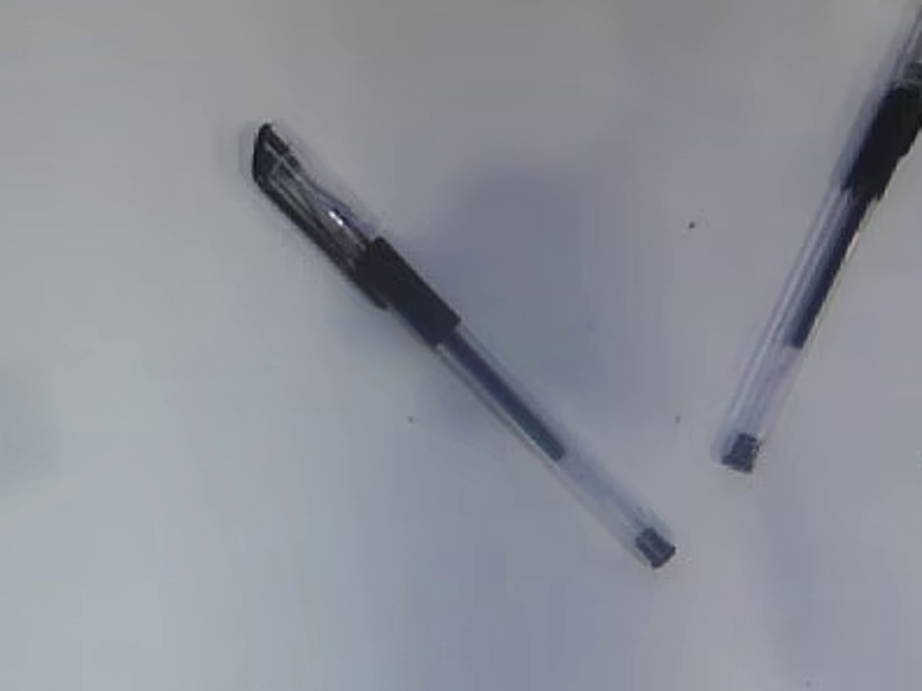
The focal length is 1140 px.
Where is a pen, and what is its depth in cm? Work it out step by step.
Pixel: (341, 231)
Endpoints: (255, 146), (668, 559)
Span in the image = √((668 − 255)² + (559 − 146)²) = 584 px
Physical span ≈ 15.1 cm
Distance from the camera = focal length × physical span ÷ span in the image = 1140 × 15.1 ÷ 584 = 29.5 cm
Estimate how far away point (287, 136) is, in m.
0.29
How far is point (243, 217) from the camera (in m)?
0.29
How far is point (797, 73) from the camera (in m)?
0.31
